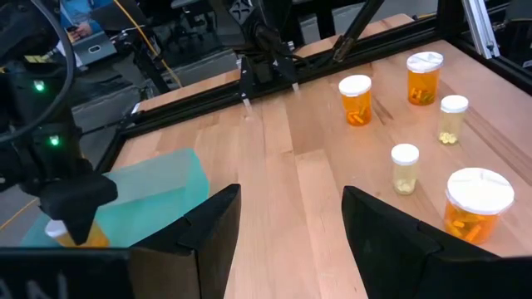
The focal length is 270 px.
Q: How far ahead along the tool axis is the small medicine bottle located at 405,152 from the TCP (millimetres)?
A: 170 mm
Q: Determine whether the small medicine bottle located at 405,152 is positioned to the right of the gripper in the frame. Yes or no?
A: yes
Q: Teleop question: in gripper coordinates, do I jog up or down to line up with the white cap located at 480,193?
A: down
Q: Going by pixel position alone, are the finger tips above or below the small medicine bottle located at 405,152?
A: below
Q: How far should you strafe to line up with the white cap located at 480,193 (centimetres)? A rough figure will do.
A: right: 17 cm
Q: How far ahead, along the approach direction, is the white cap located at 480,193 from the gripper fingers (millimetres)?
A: 101 mm
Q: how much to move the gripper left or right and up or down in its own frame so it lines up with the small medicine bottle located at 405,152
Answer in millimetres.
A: right: 133 mm; down: 41 mm
